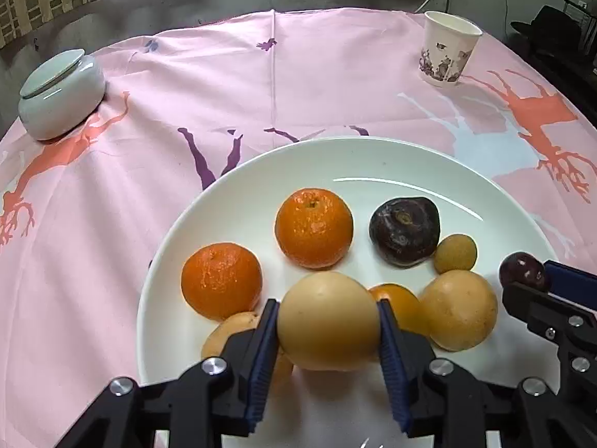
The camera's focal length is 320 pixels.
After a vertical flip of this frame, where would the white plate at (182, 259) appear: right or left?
left
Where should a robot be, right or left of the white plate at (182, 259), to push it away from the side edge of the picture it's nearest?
left
